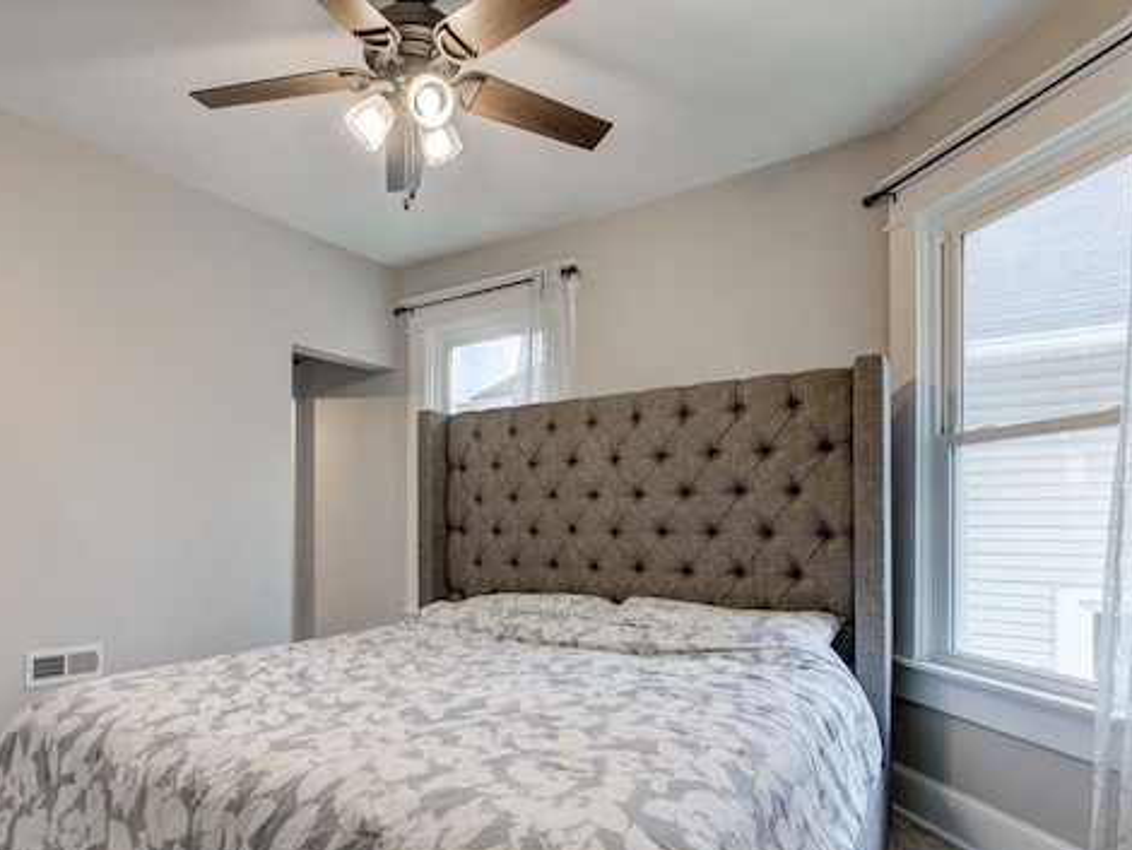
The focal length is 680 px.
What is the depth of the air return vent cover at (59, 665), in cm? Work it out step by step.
Edges: (25, 670), (103, 661)
Actual size: about 28.8 cm
Apparent size = sqrt((103 - 25)^2 + (670 - 661)^2) = 79 px
Distance = focal length * actual size / apparent size = 680 * 28.8 / 79 = 247.9 cm
